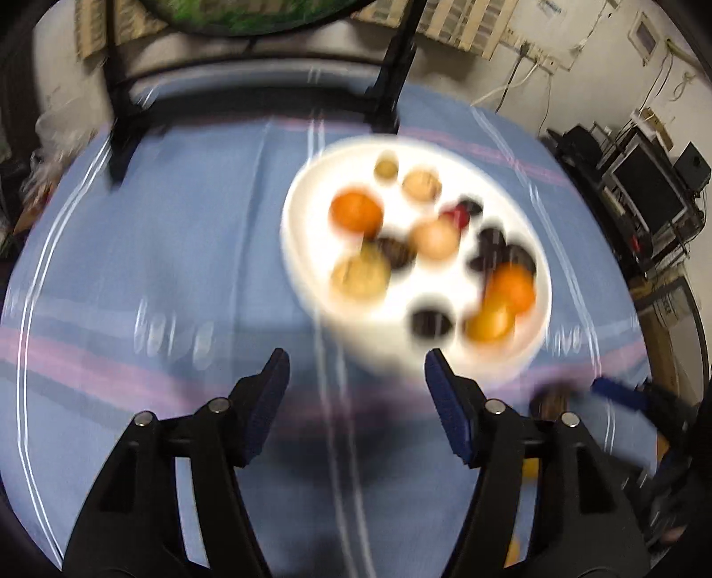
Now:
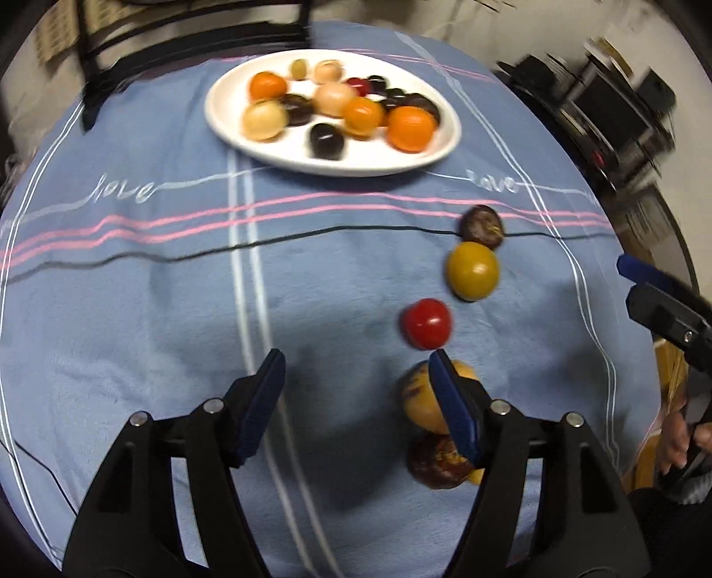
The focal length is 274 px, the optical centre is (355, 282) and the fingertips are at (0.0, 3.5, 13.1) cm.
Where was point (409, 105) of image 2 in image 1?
[510, 260]
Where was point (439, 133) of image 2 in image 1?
[536, 299]
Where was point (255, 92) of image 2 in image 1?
[342, 217]
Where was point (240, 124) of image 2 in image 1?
[331, 282]
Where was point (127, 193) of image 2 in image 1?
[180, 344]
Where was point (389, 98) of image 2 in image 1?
[489, 246]
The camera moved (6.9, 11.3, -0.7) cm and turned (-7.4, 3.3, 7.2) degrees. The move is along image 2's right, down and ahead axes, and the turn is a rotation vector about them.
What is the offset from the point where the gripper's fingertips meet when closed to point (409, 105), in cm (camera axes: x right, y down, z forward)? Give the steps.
Match in image 1: (510, 260)
Lens distortion: too large to triangulate
Depth by eye ≈ 23.5 cm
Right of the camera ≈ 5.5 cm
Down from the camera ≈ -18.2 cm
Offset = (right, down, depth) - fingertips = (5.5, -18.2, 23.5) - (0.0, 3.5, 13.1) = (5.5, -21.7, 10.4) cm
Between the fingers? no
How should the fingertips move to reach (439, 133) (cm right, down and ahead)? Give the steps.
Match in image 1: (536, 299)
Lens distortion: too large to triangulate
Depth by eye ≈ 24.0 cm
Right of the camera ≈ 8.6 cm
Down from the camera ≈ -15.2 cm
Offset = (right, down, depth) - fingertips = (8.6, -15.2, 24.0) - (0.0, 3.5, 13.1) = (8.6, -18.7, 10.9) cm
Between the fingers? no
